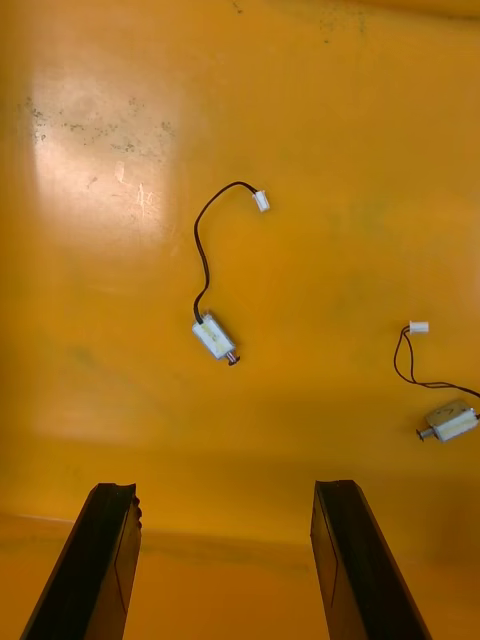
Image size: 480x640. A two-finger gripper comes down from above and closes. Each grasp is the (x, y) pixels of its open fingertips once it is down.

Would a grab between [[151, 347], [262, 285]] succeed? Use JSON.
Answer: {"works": true}

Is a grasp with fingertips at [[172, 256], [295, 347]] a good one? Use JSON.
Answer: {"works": false, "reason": "slips"}

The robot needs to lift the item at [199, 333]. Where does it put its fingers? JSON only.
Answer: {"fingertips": [[178, 344], [245, 313]]}

